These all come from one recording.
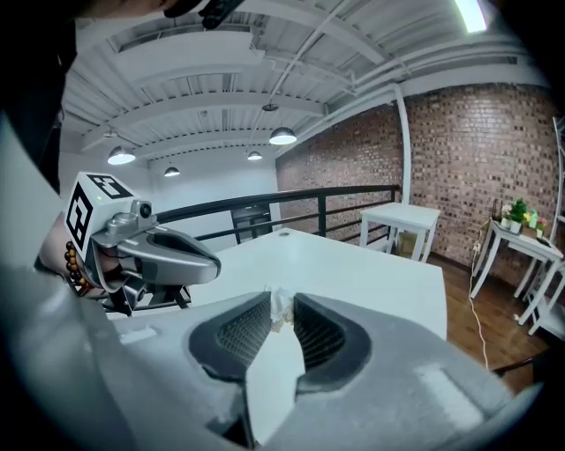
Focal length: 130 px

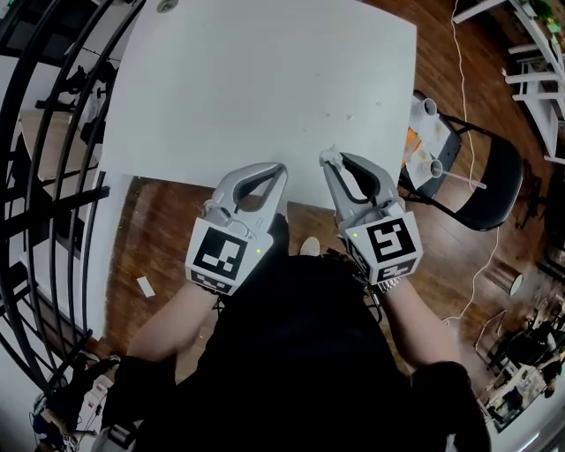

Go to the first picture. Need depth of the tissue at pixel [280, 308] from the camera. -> About 10 cm.
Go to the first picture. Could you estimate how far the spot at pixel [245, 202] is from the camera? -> It's about 92 cm away.
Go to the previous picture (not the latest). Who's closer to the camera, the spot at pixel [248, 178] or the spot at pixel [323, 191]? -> The spot at pixel [323, 191] is closest.
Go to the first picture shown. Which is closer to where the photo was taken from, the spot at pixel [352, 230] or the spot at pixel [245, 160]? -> The spot at pixel [352, 230], it seems.
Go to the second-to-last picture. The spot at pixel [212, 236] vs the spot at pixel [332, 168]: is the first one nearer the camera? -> yes
